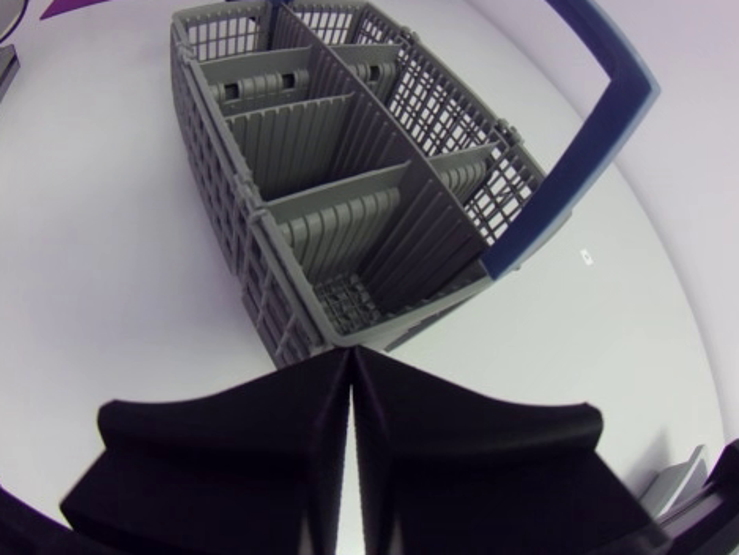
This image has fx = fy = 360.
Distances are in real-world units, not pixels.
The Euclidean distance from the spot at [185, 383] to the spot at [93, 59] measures 38.2 centimeters.
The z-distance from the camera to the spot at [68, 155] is 21.0 centimeters.
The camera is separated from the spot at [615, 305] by 33.3 centimeters.
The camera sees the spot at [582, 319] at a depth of 30.4 centimeters.
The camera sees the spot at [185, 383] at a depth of 18.3 centimeters.
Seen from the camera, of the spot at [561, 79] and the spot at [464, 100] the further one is the spot at [561, 79].
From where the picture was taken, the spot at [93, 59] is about 26.1 centimeters away.
